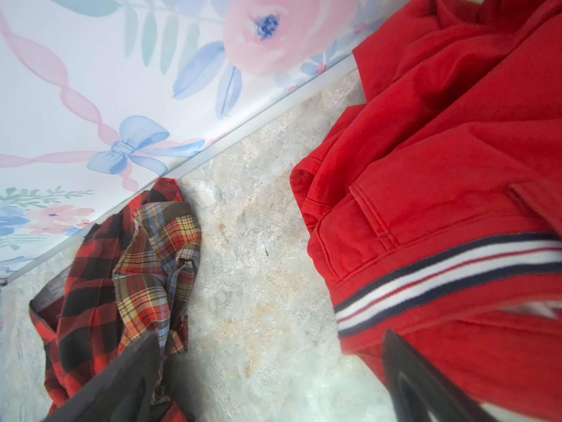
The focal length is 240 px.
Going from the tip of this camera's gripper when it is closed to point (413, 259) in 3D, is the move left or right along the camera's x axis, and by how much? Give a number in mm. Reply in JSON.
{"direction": "right", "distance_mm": 77}

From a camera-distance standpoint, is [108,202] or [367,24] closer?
[367,24]

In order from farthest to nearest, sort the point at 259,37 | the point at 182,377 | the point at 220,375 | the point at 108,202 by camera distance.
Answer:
the point at 108,202 > the point at 182,377 > the point at 220,375 > the point at 259,37

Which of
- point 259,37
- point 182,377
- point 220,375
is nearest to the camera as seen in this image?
point 259,37

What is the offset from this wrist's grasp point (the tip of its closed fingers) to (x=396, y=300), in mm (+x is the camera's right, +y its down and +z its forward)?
(68, -4, 39)

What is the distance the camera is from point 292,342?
289 millimetres

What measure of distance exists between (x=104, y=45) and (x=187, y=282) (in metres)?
0.275

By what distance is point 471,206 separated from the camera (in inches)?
5.05

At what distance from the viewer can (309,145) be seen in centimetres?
30.4

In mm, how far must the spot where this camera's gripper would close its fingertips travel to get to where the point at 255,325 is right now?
236

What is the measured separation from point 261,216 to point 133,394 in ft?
0.825

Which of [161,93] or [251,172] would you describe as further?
[251,172]

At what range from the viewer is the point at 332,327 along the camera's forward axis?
0.895ft

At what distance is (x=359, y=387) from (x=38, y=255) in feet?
2.472

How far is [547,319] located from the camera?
12.0cm

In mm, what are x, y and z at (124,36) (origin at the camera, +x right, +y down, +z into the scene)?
(-142, -149, 208)

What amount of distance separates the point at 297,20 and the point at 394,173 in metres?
0.197

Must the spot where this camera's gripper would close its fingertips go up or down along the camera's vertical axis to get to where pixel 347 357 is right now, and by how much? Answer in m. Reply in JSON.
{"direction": "down", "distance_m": 0.101}

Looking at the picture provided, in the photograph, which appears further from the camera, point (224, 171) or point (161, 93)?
point (224, 171)

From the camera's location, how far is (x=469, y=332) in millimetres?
132

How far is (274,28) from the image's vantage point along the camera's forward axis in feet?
0.812

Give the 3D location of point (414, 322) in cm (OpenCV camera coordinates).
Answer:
(6.9, 5.4, 12.6)

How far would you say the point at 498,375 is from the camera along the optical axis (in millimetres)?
123

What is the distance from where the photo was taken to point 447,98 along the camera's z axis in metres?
0.193

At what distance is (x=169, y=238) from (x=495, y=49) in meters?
0.397

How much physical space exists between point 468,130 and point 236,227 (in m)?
0.269

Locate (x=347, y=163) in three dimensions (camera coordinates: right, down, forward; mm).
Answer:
(62, -42, 225)
